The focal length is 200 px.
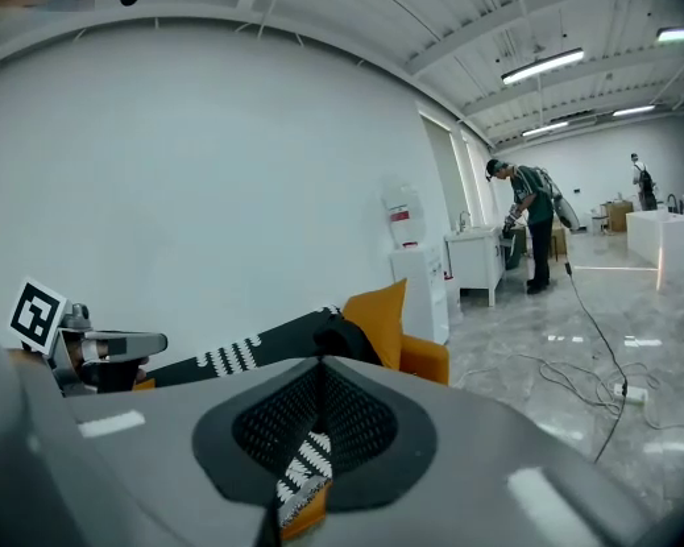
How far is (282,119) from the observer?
99.3cm

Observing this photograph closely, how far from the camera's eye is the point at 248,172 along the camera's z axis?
893mm

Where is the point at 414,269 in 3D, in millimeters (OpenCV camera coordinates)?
(509, -25, 1372)

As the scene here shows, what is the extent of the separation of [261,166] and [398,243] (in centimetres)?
108.1

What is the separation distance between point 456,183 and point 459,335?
7.787 feet

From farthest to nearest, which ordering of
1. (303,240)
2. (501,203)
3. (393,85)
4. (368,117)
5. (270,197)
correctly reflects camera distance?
(501,203), (393,85), (368,117), (303,240), (270,197)

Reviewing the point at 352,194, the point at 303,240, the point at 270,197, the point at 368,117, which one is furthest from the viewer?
the point at 368,117

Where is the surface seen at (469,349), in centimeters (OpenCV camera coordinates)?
(100.2, 59.9, 139.3)

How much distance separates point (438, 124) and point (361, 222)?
2764 mm

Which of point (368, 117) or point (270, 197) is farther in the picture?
point (368, 117)

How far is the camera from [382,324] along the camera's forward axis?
85.8 centimetres

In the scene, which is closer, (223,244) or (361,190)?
(223,244)

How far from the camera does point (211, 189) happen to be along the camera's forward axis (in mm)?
791

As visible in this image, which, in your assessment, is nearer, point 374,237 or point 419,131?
point 374,237

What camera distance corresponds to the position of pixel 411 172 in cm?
175.5

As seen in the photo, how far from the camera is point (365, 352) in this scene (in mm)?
546

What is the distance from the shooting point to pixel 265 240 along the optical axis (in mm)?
955

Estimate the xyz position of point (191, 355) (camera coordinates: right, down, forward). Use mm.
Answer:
(-671, 382, 731)

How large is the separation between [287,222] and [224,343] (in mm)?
696

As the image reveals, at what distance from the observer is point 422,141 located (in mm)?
1944

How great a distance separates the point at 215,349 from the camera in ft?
2.612

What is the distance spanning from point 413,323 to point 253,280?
119.1cm

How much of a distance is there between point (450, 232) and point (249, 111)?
7.371ft
